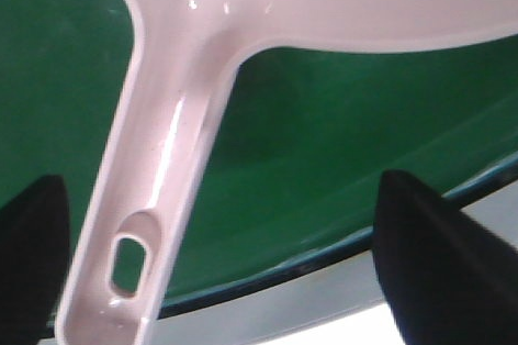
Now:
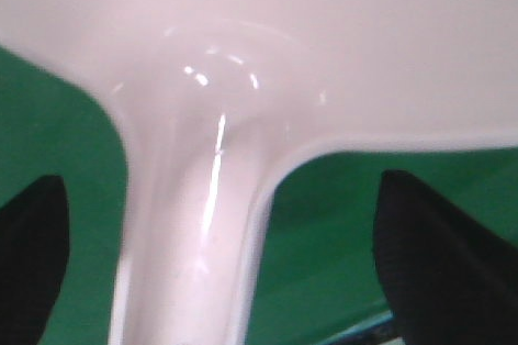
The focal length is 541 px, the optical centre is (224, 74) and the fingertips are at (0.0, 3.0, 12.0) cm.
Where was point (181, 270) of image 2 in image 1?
[156, 145]
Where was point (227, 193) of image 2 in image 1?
[198, 85]
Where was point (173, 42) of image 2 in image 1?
out of view
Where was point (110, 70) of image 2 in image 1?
out of view
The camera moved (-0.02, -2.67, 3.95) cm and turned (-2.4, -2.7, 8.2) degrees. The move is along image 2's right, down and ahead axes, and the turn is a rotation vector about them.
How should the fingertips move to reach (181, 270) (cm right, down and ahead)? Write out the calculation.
Same point in image 1: (156, 145)
Lens distortion: small
Without the rotation = (156, 145) rotated by (2.4, 2.7, -8.2) degrees = (191, 129)
Shift in y = 129 - 270 = -141 px
Pixels from centre = 129 - 74 = 55 px
Depth = (focal length · move down - pixels from centre · move ahead) / shift = (541 · (-2.67) - 55 · 3.95) / (-141) = (-1444.47 - 217.25) / (-141) = -1661.72 / (-141) = 11.8 cm
Right of the camera = (x - centre x) · depth / focal length = (181 - 224) · 11.8 / 541 = -0.9 cm
Down from the camera = (y - centre y) · depth / focal length = (270 - 74) · 11.8 / 541 = 4.3 cm
From the fingertips = (right, down, depth) - fingertips = (-0.9, 4.3, 11.8) - (0.0, 3.0, 12.0) = (-0.9, 1.3, -0.2) cm
Between the fingers? maybe
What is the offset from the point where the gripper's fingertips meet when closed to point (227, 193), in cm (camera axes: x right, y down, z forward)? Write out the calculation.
Same point in image 1: (198, 85)
Lens distortion: small
Without the rotation = (198, 85) rotated by (2.4, 2.7, -8.2) degrees = (224, 64)
Shift in y = 64 - 193 = -129 px
Pixels from centre = 64 - 74 = -10 px
Depth = (focal length · move down - pixels from centre · move ahead) / shift = (541 · (-2.67) - (-10) · 3.95) / (-129) = (-1444.47 - (-39.5)) / (-129) = -1404.97 / (-129) = 10.9 cm
Right of the camera = (x - centre x) · depth / focal length = (227 - 224) · 10.9 / 541 = 0.1 cm
Down from the camera = (y - centre y) · depth / focal length = (193 - 74) · 10.9 / 541 = 2.4 cm
From the fingertips = (right, down, depth) - fingertips = (0.1, 2.4, 10.9) - (0.0, 3.0, 12.0) = (0.1, -0.6, -1.1) cm
Between the fingers? yes
